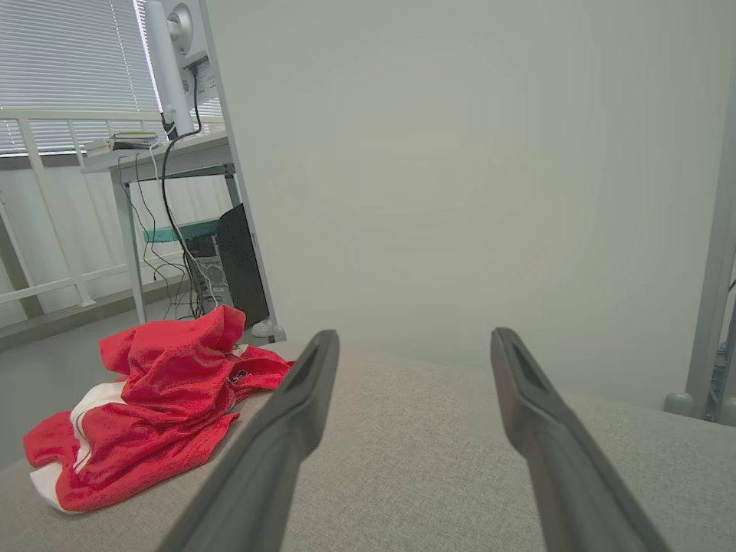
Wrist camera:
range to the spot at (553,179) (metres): 0.558
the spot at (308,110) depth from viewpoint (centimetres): 79.9
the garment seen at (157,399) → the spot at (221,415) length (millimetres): 61
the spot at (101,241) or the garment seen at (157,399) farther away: spot at (101,241)
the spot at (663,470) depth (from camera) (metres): 0.265
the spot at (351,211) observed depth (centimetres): 80.9
